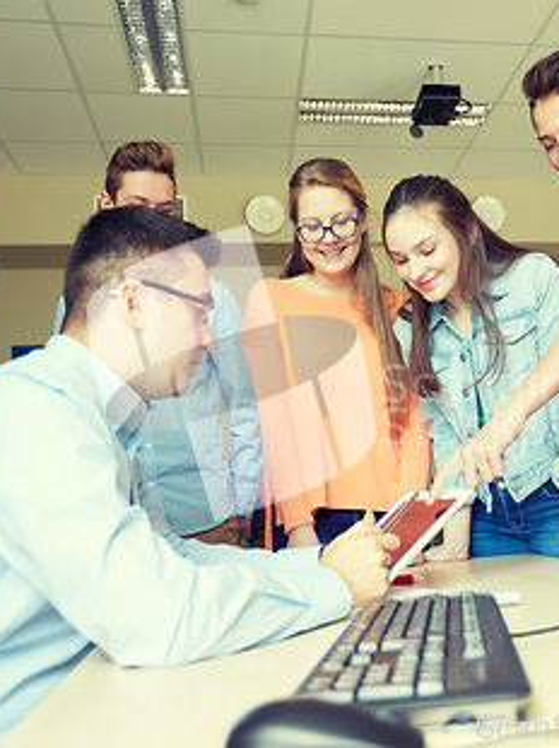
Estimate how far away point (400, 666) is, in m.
0.488
